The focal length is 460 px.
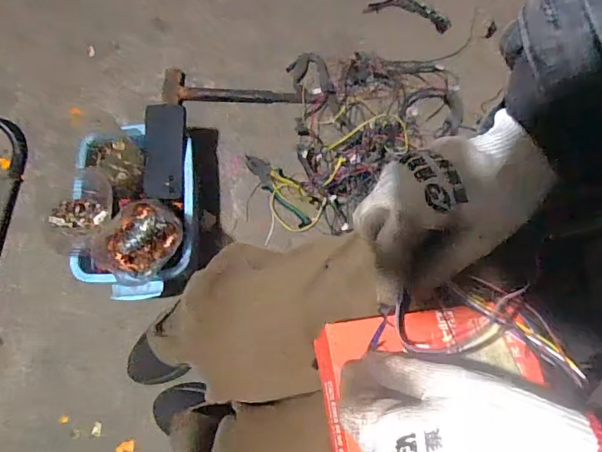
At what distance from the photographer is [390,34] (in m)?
1.056

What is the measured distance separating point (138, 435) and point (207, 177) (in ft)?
1.596

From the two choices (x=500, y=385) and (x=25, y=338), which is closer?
(x=500, y=385)

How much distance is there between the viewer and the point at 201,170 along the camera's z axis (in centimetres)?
91.2

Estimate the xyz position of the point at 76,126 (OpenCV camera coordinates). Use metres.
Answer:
(-0.465, -0.206, 0.959)

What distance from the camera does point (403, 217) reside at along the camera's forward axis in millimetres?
287

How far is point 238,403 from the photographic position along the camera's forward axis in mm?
408

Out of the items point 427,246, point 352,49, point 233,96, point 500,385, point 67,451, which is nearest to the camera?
point 500,385

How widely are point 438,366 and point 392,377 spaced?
0.095ft

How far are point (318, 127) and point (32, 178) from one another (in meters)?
0.581

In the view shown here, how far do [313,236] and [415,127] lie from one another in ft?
1.008

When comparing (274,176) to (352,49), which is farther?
(352,49)

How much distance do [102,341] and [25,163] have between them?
39.0cm

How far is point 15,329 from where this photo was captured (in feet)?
2.767

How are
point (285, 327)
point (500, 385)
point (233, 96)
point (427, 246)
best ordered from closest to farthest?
point (500, 385)
point (427, 246)
point (285, 327)
point (233, 96)

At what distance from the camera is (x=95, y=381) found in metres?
0.828

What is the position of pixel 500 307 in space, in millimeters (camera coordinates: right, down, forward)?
(150, 62, 348)

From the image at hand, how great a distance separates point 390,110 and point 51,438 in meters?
0.875

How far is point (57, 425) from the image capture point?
80.7 cm

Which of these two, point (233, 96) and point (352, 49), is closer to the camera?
point (233, 96)

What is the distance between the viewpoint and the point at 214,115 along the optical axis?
94.3 cm

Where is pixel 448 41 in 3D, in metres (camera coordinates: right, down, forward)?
(0.335, -0.418, 1.051)

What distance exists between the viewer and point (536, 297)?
363mm
